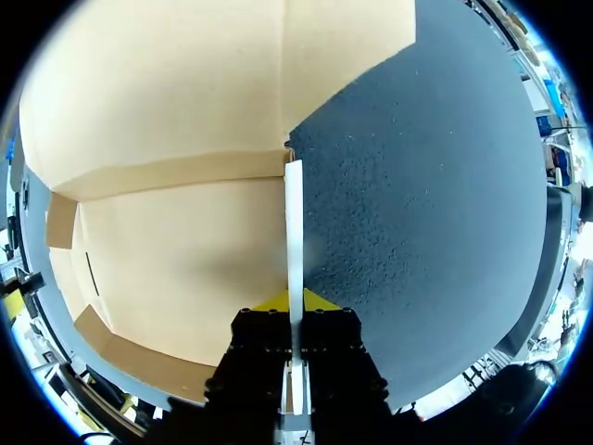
Estimate how far from the lens the cardboard box at (x=185, y=250) is. (in cm)
~10.2 centimeters
Is the camera more than 5.8 centimeters away from the surface at (x=426, y=238)?
Yes
the depth at the surface at (x=456, y=282) in cm?
~11.5 centimeters
What depth does the camera see the bare black counter at (x=416, y=185) at in cm?
~10.2 centimeters
Range to the surface at (x=433, y=199) in cm?
~10.4 centimeters
In three-dimensional space, how far apart are the bare black counter at (x=416, y=185) and the cardboard box at (x=185, y=250) in cm?
~14.4 centimeters
